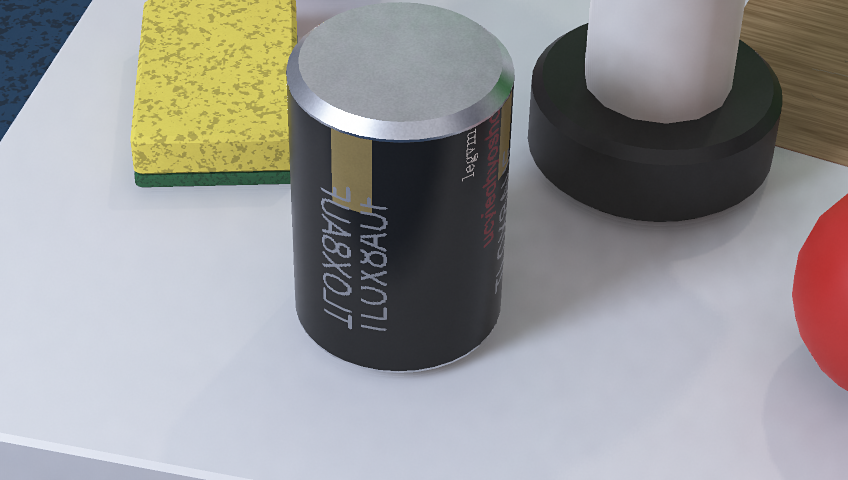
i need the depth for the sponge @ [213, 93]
About 0.728 m.
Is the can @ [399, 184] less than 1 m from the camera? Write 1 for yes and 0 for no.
1
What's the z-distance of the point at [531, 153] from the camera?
About 0.733 m.
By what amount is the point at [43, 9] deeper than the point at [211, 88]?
About 1.557 m.
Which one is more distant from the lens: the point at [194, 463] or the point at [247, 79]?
The point at [247, 79].
